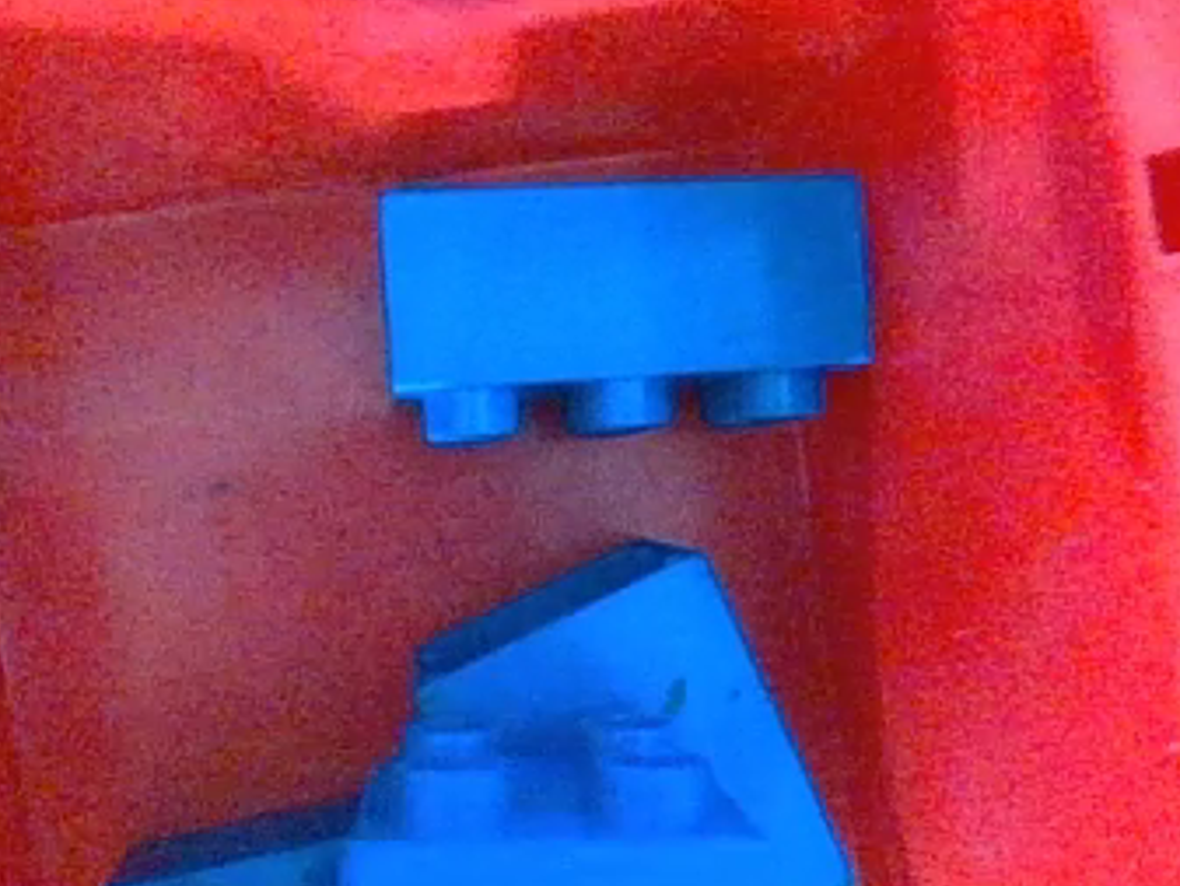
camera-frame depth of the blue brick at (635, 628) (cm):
14
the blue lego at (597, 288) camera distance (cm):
13
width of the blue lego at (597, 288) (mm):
24
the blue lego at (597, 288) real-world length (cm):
5
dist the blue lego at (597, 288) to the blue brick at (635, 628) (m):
0.03
